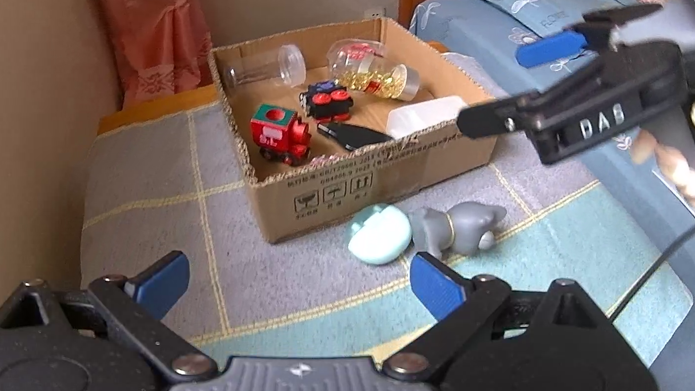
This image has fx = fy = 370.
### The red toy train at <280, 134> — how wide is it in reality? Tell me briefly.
5.5 centimeters wide.

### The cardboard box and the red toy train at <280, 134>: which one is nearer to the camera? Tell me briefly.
The cardboard box, I think.

